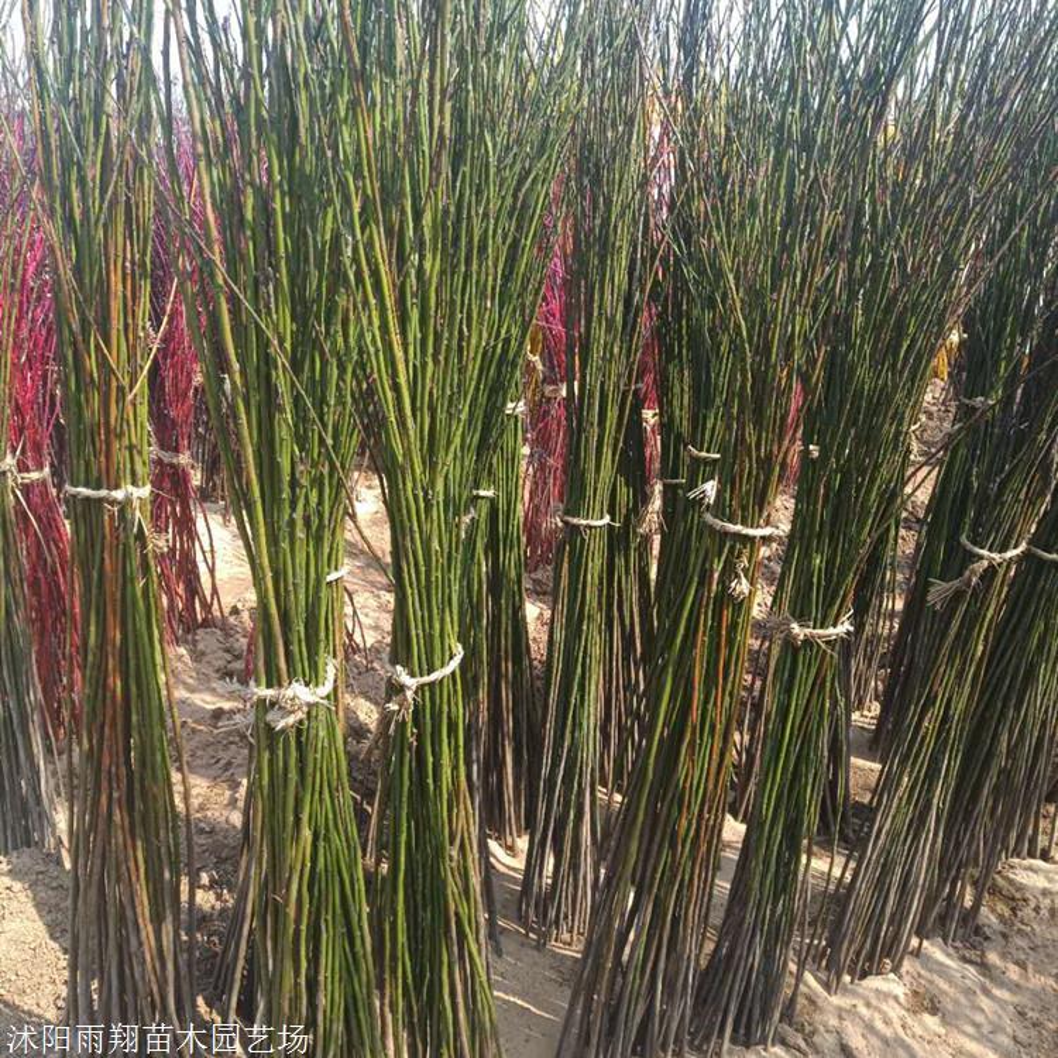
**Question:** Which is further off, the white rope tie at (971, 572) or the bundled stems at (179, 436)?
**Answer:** It's the bundled stems.

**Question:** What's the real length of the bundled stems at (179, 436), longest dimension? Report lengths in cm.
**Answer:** Best guess, 84.2 cm.

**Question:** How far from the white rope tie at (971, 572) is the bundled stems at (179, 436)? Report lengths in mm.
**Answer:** Roughly 1310 mm in a straight line.

